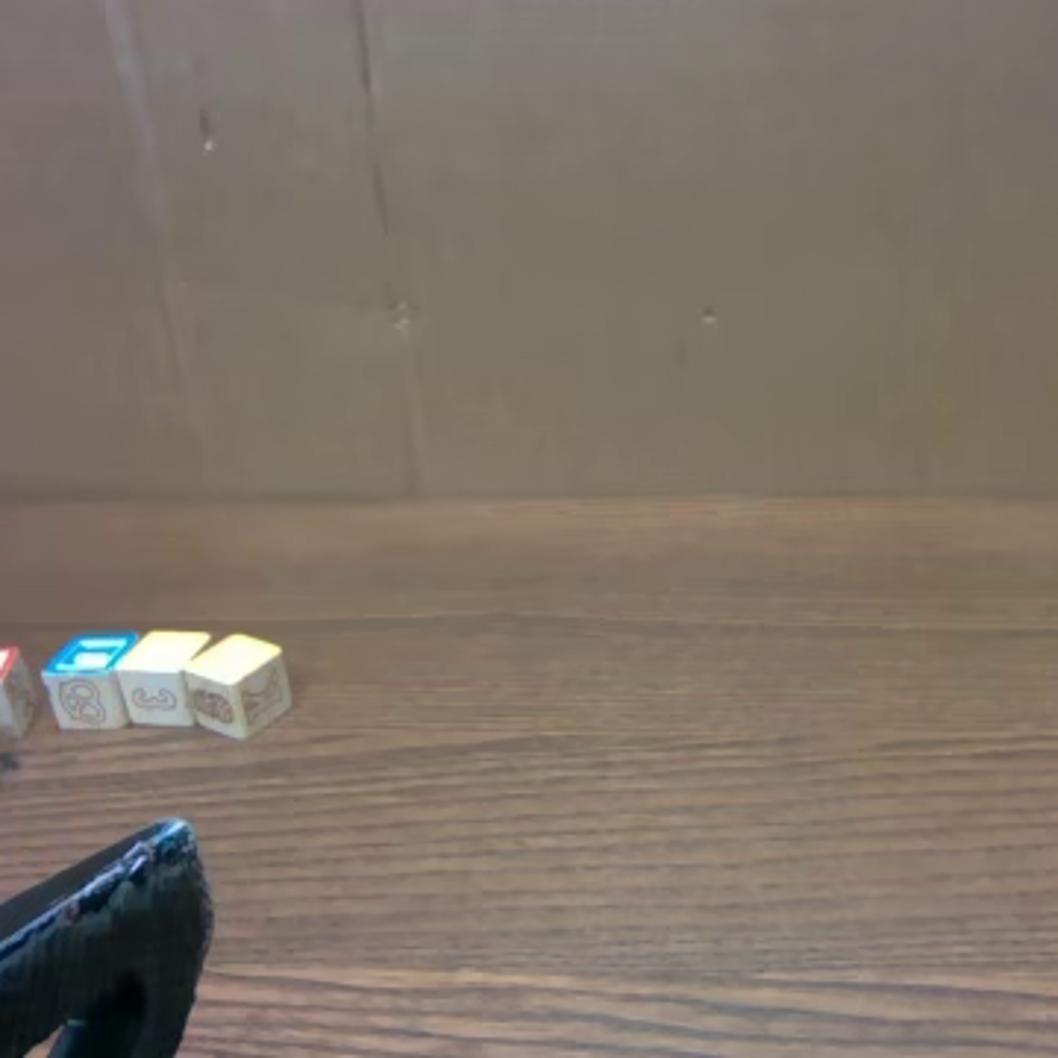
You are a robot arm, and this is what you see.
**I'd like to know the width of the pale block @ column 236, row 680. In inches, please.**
1.5 in.

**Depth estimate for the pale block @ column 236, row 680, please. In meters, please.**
0.395 m.

